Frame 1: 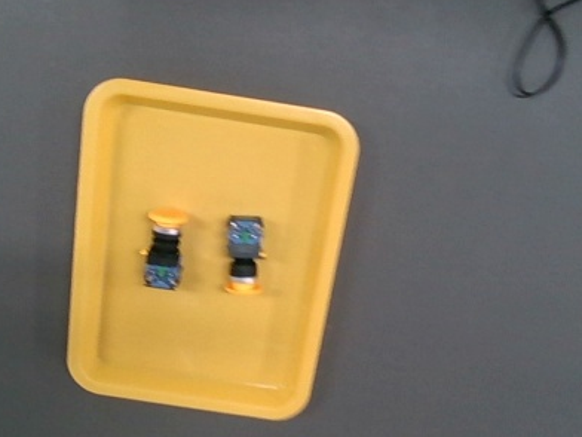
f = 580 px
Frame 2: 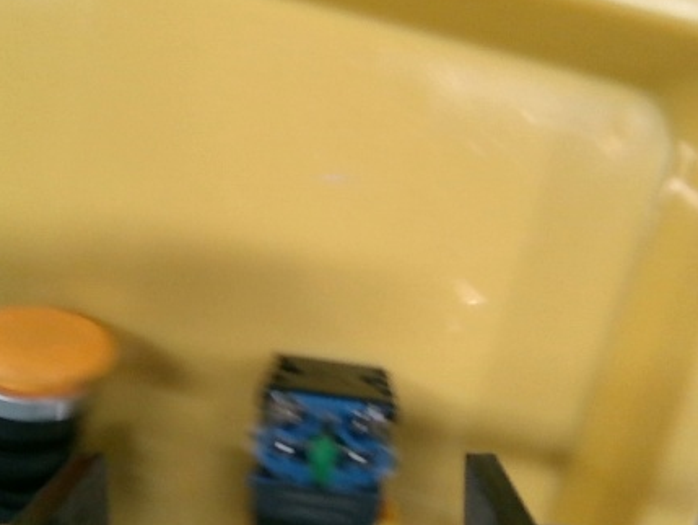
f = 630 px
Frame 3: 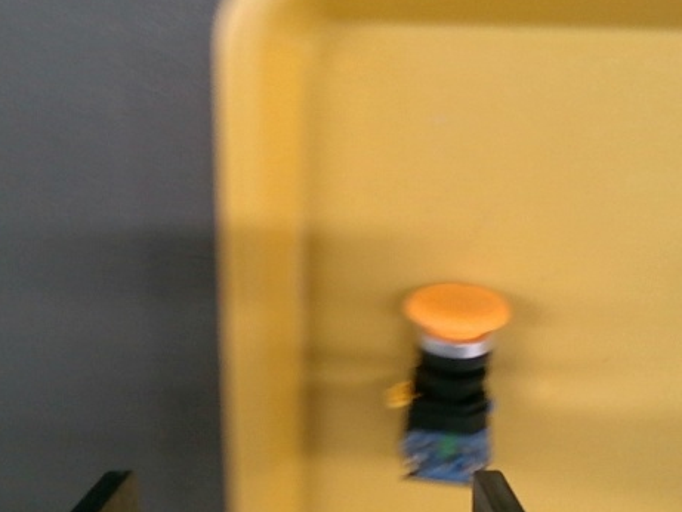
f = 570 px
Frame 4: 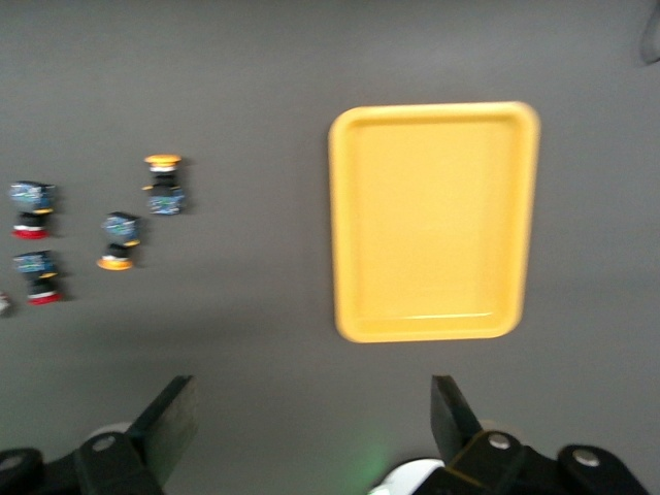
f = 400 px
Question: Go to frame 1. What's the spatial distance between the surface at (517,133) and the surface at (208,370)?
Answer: ~41.1cm

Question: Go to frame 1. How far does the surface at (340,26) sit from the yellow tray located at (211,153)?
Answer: ~17.5cm

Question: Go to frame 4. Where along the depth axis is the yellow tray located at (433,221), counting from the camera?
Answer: ~57.3cm

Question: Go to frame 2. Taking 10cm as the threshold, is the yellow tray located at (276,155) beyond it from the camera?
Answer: Yes

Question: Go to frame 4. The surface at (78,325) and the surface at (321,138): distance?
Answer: ~48.2cm

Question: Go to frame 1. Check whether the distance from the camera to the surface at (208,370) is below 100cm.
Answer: Yes

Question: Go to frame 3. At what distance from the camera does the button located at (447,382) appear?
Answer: ~21.8cm

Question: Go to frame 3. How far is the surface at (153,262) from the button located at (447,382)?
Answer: ~14.3cm

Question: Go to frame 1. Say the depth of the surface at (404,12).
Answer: ~57.8cm

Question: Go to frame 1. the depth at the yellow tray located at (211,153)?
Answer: ~59.1cm

